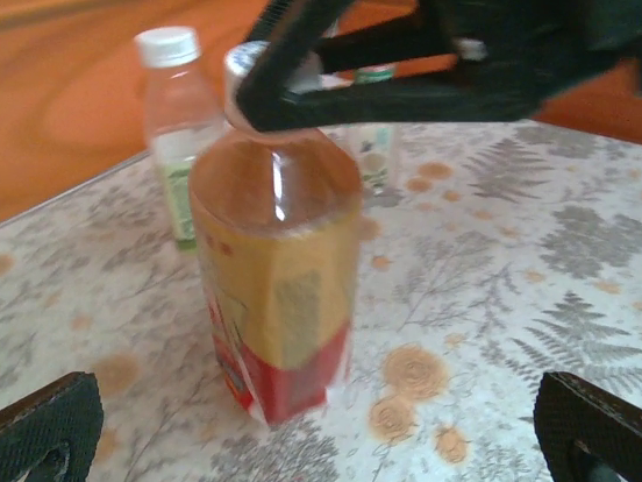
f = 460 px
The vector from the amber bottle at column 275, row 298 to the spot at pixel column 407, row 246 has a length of 28.6 centimeters.
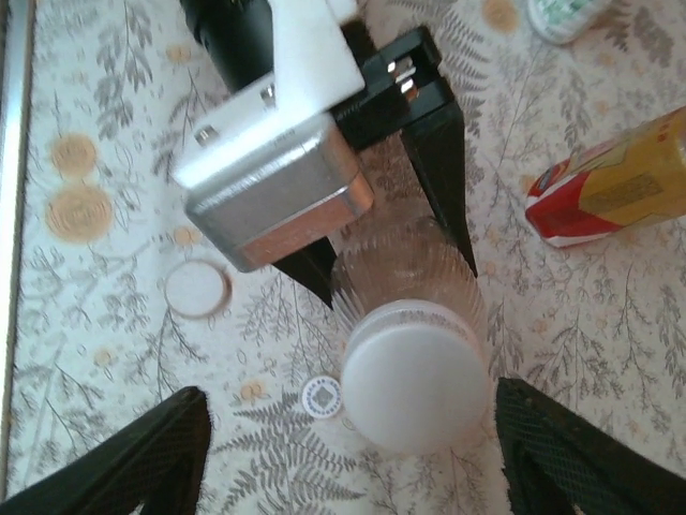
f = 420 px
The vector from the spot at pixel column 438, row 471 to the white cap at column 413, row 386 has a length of 25.2 centimeters.
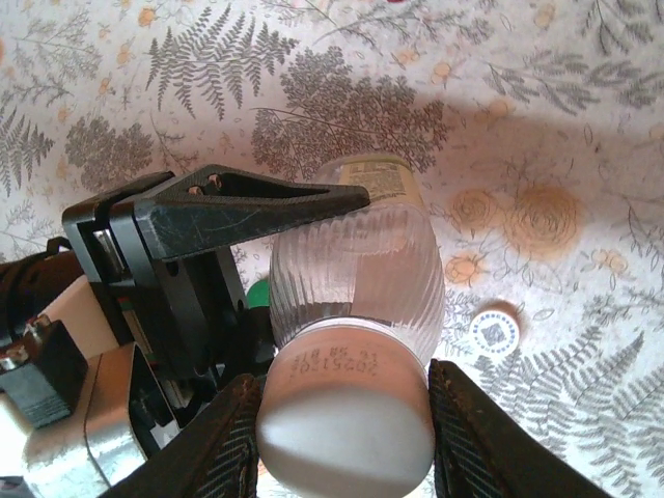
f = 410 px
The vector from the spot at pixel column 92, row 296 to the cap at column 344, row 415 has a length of 10.2 centimeters.
